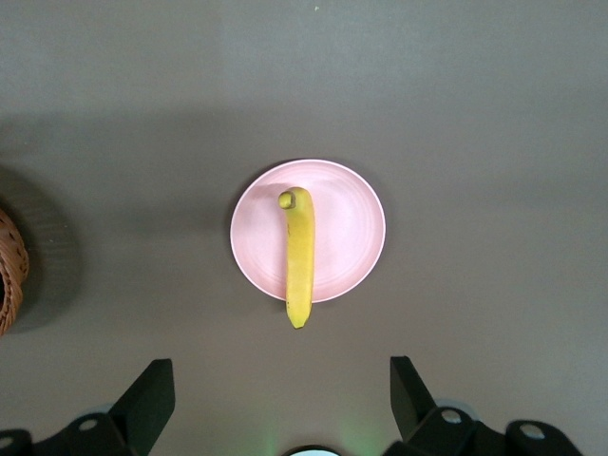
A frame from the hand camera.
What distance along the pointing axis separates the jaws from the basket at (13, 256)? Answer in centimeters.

around 24.5 centimetres

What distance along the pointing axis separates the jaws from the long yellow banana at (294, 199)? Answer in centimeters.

around 23.4 centimetres

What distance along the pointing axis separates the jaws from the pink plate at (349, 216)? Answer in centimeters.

around 32.2 centimetres

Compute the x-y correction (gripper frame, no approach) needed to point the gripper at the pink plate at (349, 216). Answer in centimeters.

7.0 centimetres right / 4.0 centimetres up

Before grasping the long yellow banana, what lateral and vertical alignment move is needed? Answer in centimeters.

0.1 centimetres right / 6.4 centimetres up

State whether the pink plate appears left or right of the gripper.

right

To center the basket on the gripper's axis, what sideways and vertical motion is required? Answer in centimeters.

31.2 centimetres left / 0.2 centimetres up

